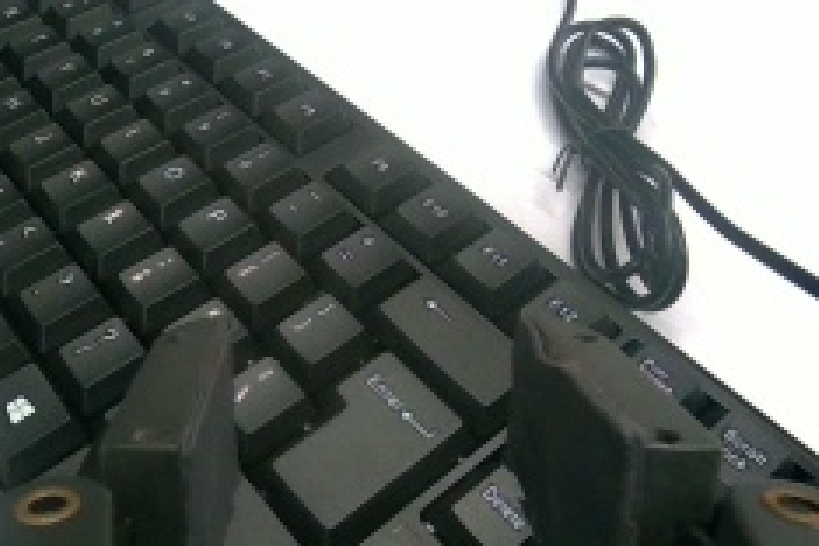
- To drop the keyboard seen at (145, 187) out of the shot soonest, which way should the camera pan, left or right?
- Right.
- To turn away from the keyboard seen at (145, 187), should the wrist camera pan right or left?
- Right.
